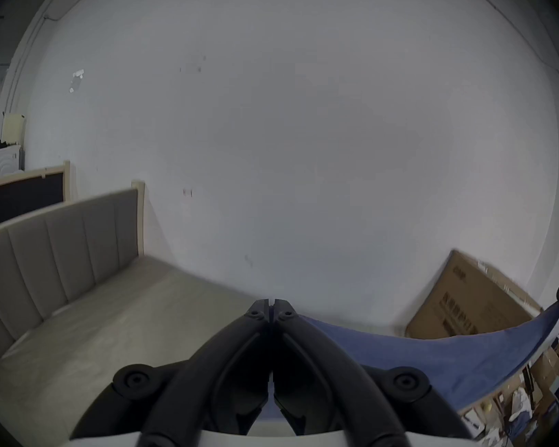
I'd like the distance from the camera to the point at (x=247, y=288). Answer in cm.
87.1cm
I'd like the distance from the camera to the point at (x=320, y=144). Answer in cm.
66.0cm
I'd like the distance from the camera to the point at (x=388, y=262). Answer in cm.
74.3cm
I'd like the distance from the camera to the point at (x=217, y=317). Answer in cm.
67.9cm
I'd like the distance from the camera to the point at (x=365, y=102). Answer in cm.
58.8cm
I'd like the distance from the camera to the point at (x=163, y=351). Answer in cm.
45.3cm
